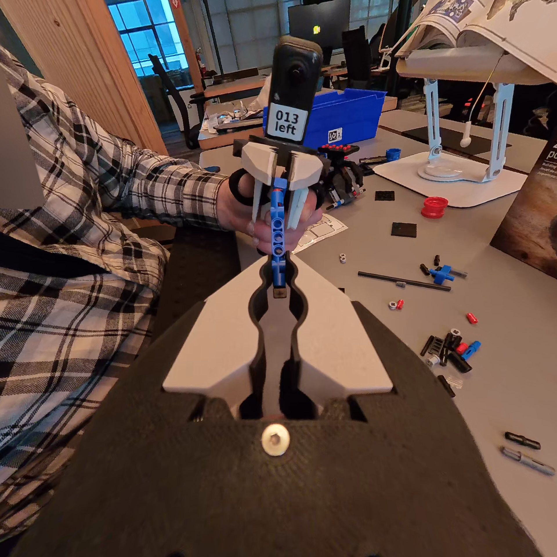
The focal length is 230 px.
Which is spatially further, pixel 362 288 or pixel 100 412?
pixel 362 288

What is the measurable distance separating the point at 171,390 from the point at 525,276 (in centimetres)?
34.7

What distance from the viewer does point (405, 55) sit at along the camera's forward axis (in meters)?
0.417

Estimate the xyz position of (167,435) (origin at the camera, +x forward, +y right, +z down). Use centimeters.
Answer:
(5.0, -2.4, 3.3)

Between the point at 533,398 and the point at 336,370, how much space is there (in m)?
0.206

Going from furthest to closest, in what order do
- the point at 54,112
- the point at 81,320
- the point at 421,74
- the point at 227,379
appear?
1. the point at 421,74
2. the point at 54,112
3. the point at 81,320
4. the point at 227,379

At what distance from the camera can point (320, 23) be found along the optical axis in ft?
16.053

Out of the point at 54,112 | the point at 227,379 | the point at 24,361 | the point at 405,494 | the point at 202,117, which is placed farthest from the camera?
the point at 202,117

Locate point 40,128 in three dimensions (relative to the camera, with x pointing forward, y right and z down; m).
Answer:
(0.226, -0.230, -0.146)

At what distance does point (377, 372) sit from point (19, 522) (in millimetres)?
317

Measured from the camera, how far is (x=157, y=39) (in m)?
4.739

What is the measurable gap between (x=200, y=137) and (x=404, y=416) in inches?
39.89

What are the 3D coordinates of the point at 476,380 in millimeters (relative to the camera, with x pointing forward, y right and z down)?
(184, 156, 80)

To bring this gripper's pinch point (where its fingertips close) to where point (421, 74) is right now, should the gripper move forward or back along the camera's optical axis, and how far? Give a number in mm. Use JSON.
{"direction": "forward", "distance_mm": 232}

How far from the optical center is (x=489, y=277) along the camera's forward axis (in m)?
0.255

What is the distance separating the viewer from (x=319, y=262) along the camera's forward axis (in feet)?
1.025

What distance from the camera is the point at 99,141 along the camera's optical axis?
1.046 ft

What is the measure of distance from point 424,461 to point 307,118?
28.7cm

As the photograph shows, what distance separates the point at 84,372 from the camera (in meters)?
0.184

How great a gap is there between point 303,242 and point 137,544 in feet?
1.083

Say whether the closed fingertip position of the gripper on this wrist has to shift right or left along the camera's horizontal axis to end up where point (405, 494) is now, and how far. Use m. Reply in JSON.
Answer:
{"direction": "right", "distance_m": 0.022}

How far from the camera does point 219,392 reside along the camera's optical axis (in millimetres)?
64

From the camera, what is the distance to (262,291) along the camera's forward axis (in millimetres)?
103

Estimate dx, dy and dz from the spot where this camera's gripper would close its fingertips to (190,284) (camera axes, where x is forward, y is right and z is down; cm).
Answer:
(13.5, -10.9, 2.2)

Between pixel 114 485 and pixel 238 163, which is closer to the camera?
pixel 114 485

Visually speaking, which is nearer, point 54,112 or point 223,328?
point 223,328

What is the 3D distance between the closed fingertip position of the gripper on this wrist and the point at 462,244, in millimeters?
279
